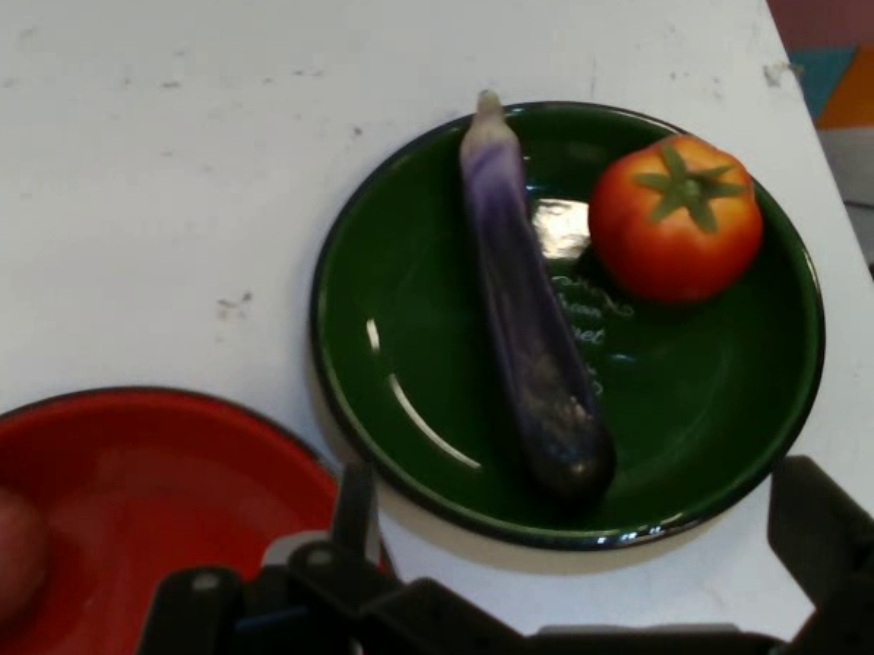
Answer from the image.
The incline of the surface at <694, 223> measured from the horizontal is 15°.
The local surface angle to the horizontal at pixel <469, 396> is 1°.
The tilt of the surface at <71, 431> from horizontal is 56°.
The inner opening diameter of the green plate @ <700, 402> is 21.2 centimeters.
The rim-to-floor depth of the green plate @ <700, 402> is 3.2 centimeters.
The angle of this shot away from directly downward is 28°.
